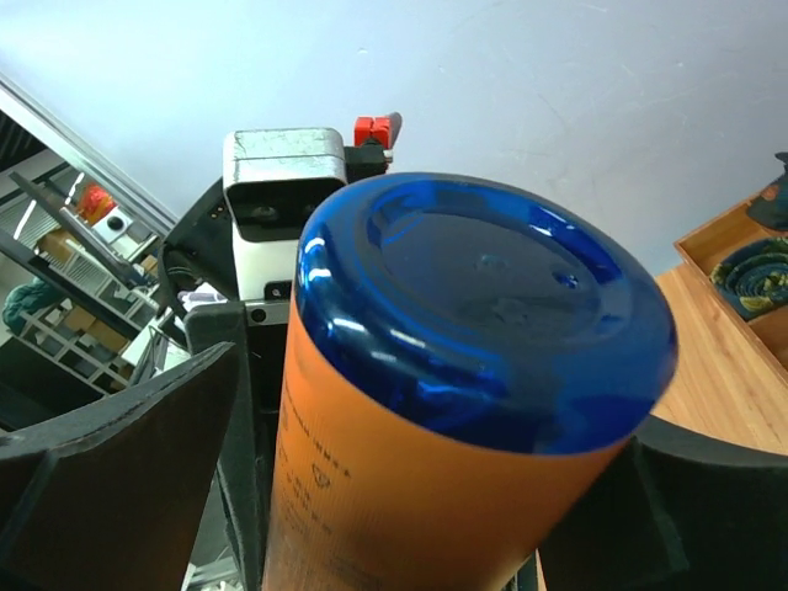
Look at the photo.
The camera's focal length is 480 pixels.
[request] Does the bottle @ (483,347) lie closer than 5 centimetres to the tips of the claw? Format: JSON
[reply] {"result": false}
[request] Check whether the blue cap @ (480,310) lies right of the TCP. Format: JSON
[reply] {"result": true}
